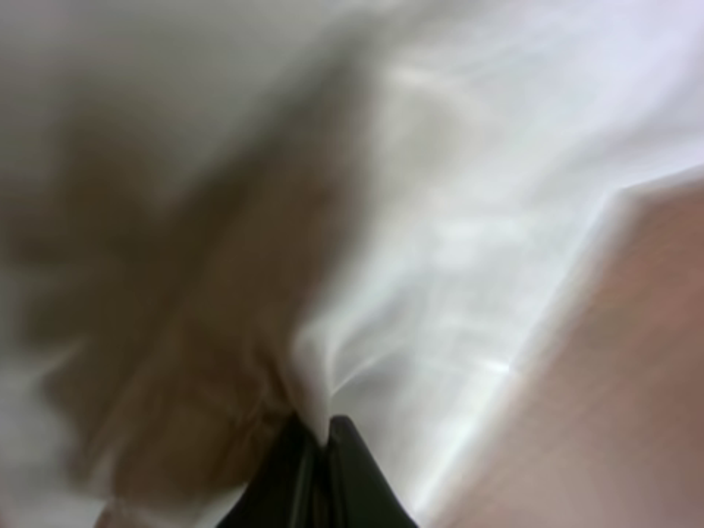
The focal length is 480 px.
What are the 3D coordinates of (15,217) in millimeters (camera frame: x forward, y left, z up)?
(94, 69, 10)

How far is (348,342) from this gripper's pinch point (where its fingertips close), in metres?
0.031

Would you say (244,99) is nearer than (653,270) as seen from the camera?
Yes

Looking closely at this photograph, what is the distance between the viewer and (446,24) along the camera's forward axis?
10.1 centimetres

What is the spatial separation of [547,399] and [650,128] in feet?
0.264

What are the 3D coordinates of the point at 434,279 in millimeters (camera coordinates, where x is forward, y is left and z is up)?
(122, -21, -4)

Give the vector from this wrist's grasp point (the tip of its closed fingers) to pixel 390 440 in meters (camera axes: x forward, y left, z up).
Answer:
(0.044, -0.018, -0.017)

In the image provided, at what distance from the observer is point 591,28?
10.8 centimetres

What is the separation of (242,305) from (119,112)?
0.159 ft

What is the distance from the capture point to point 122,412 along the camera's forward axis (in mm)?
114

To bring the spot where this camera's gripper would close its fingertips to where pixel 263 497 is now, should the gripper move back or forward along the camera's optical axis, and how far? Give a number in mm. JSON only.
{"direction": "back", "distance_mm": 35}

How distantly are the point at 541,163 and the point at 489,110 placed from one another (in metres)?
0.020

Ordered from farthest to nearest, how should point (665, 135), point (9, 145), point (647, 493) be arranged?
point (647, 493)
point (665, 135)
point (9, 145)

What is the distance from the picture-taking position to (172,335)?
10.9 cm

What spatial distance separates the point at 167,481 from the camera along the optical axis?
0.125m

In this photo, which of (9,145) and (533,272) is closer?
(9,145)

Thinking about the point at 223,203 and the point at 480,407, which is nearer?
the point at 223,203

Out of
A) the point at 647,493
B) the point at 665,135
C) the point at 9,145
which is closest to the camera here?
the point at 9,145

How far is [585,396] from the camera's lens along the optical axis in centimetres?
15.0

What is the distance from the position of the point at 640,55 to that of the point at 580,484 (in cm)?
13.4

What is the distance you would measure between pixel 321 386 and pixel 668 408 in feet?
0.386

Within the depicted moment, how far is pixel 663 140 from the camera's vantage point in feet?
0.411

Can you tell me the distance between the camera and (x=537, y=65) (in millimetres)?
108

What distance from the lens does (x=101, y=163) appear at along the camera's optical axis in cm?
9.4

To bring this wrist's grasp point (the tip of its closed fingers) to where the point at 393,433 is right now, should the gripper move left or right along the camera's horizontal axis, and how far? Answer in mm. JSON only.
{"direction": "right", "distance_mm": 19}

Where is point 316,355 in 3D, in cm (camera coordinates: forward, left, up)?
(12.0, 0.9, -2.3)

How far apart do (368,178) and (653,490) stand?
159mm
